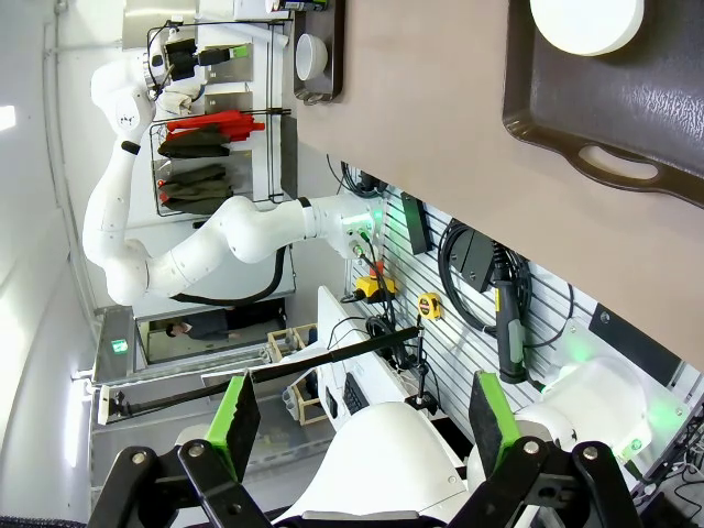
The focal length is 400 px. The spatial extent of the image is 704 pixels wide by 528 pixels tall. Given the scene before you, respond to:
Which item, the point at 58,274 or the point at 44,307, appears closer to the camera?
the point at 44,307

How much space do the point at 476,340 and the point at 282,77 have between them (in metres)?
3.895

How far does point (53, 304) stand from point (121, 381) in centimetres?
113.0

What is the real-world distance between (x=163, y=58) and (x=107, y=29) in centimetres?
358.2

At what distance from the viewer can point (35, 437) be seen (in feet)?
7.256

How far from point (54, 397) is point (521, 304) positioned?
149.60 inches

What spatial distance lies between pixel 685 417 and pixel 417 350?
674 millimetres

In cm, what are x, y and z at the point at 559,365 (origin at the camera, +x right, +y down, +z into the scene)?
(32.4, 15.0, 57.4)

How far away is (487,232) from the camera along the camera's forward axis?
0.491 meters

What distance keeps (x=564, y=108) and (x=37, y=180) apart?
164.75 inches

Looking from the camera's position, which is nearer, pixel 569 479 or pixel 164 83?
pixel 569 479

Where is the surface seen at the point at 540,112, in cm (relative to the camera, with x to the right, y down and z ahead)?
(19.4, -17.0, 37.0)

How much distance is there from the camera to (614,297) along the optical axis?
332 millimetres

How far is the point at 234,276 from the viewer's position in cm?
469.5

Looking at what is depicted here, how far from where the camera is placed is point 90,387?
11.119 feet

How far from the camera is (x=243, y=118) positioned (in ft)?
12.475

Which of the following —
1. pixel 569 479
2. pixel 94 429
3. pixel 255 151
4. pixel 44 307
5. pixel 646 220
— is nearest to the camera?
pixel 569 479

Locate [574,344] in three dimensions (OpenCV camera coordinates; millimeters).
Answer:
(331, 110, 540)

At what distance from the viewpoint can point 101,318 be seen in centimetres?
418.4

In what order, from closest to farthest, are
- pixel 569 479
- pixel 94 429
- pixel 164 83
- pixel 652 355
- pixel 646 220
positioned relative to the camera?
pixel 569 479 < pixel 646 220 < pixel 652 355 < pixel 164 83 < pixel 94 429

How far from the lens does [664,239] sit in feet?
0.891

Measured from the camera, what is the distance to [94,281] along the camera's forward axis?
4.009 metres

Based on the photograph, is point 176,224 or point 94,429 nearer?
point 94,429
